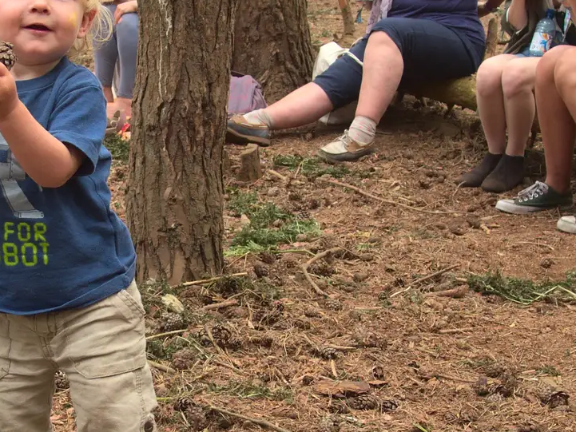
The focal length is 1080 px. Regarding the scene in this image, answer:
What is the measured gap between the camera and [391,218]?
536 cm

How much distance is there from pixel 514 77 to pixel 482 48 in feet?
3.64

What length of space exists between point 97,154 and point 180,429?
1127 mm

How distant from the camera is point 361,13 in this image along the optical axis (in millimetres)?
9491

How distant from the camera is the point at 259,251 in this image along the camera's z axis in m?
4.77

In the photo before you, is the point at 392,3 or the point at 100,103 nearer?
the point at 100,103

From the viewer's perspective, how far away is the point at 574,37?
5.67 meters

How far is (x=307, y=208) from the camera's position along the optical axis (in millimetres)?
5478

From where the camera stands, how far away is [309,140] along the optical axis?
6.70 m

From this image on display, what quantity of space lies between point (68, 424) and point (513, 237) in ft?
8.22

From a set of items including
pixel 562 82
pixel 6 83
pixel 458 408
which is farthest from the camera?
pixel 562 82

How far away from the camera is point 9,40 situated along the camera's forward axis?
252 cm

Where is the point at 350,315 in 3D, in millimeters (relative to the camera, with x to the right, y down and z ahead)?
(234, 379, 4189)

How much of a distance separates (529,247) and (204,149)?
1613 millimetres

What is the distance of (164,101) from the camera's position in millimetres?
4172

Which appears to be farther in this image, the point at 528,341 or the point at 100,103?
the point at 528,341

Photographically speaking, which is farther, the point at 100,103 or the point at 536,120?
the point at 536,120

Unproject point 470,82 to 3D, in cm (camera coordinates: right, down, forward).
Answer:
(106, -78, 651)

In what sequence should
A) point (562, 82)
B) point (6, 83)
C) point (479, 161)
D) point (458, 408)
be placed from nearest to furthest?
point (6, 83), point (458, 408), point (562, 82), point (479, 161)

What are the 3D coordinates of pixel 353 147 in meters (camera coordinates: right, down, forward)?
(0.37, -0.39, 6.25)

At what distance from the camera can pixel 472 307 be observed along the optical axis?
4.27 m

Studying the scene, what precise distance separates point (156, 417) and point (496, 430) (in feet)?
3.36

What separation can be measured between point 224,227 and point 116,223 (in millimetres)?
2333
